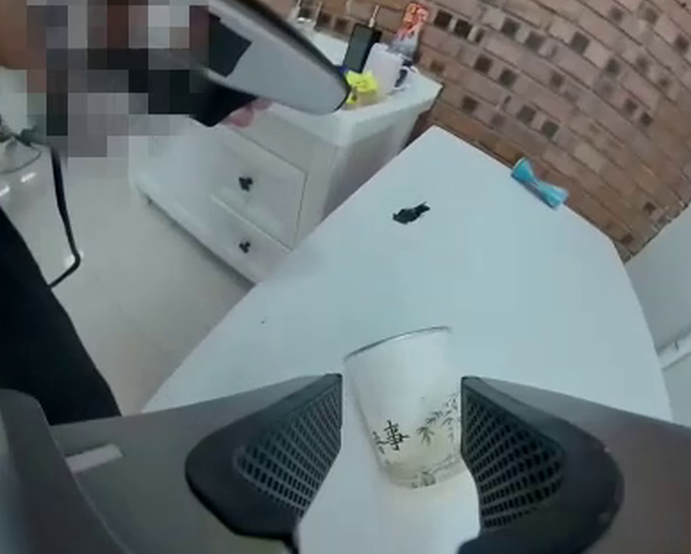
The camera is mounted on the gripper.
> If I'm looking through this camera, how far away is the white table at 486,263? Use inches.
12.2 inches
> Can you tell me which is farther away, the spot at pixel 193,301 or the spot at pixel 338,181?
the spot at pixel 193,301
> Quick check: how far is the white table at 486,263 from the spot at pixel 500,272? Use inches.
0.9 inches
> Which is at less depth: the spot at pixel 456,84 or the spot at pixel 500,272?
the spot at pixel 500,272
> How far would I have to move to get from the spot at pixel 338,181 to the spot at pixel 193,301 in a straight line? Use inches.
25.9 inches
